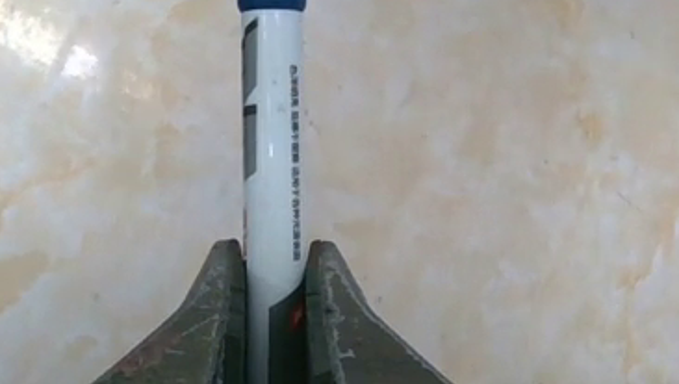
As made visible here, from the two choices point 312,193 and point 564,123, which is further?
point 564,123

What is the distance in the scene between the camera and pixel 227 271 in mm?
127

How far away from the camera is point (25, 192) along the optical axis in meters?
0.235

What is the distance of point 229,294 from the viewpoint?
0.384 feet

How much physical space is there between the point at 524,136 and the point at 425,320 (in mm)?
76

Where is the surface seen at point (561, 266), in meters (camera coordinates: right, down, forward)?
(0.082, 0.027, 0.303)

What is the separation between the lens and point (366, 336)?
102 mm

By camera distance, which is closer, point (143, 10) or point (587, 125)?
point (143, 10)

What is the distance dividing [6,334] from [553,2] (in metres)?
0.220

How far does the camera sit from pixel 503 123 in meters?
0.293

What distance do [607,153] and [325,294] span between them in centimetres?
22.0

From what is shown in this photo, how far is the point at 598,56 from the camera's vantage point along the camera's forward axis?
1.007 ft

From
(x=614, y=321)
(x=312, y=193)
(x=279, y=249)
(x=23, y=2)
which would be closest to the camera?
(x=279, y=249)

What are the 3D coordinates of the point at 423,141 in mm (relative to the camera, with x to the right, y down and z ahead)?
(29, -18, 281)

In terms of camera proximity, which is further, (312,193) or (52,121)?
(312,193)

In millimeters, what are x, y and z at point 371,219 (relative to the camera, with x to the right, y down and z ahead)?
(11, 9, 275)

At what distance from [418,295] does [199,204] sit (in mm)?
83

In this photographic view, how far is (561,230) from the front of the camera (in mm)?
303

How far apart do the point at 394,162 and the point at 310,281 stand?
0.153 m

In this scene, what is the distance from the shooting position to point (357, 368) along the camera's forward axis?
0.300ft

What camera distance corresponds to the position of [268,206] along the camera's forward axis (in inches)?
4.90

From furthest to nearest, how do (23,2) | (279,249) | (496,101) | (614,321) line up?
1. (614,321)
2. (496,101)
3. (23,2)
4. (279,249)
